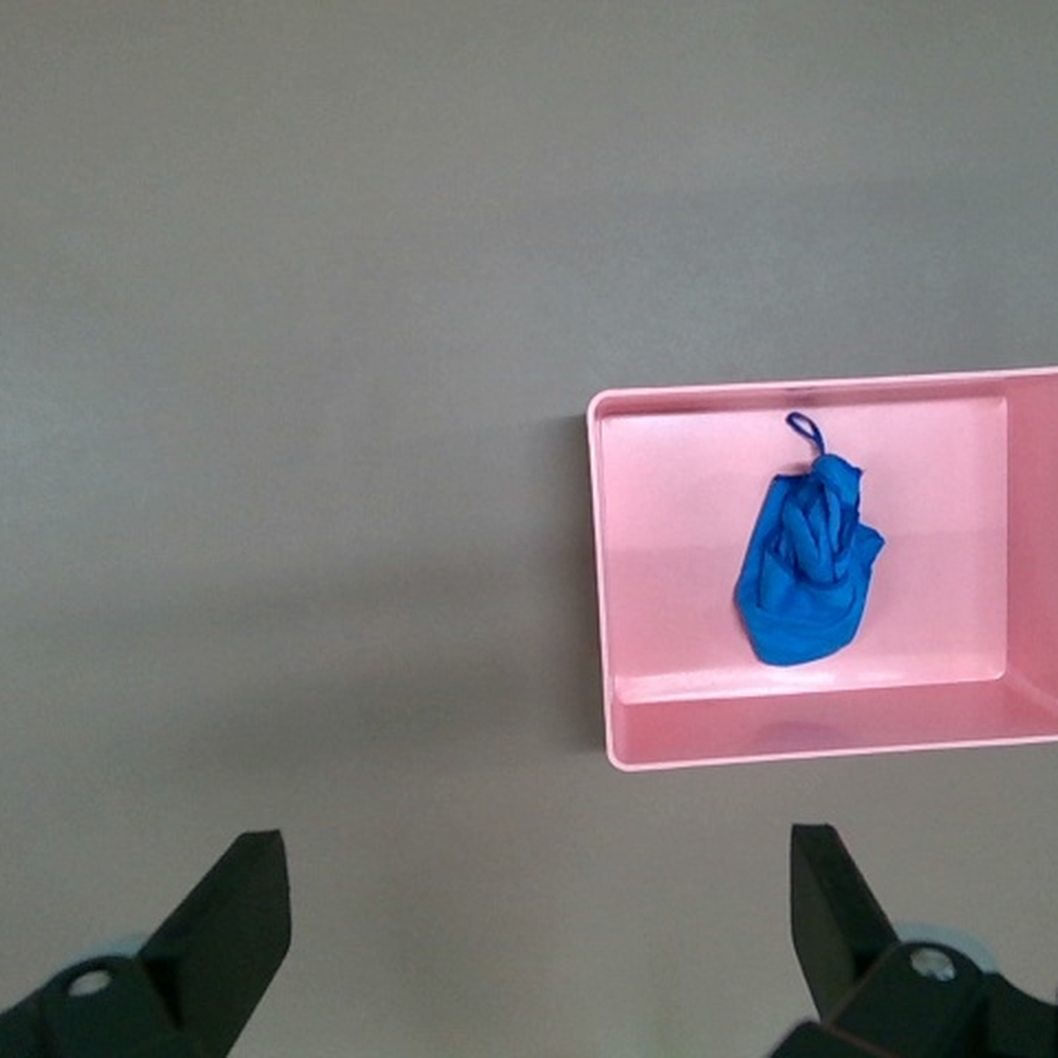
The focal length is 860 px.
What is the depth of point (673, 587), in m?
0.626
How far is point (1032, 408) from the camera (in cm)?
58.4
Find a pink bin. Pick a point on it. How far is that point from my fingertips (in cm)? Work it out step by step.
Where the fingertips would meet: at (539, 842), depth: about 16.4 cm
Pink bin: at (975, 651), depth: about 63.6 cm
Ahead = object depth - fingertip depth = 63.6 - 16.4 = 47.2 cm
Right of the fingertips: about 29.5 cm
Down from the fingertips: about 2.9 cm
Straight-line distance = sqrt(ahead^2 + right^2 + down^2) = sqrt(47.2^2 + 29.5^2 + 2.9^2) = 55.7 cm
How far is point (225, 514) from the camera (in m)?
0.612
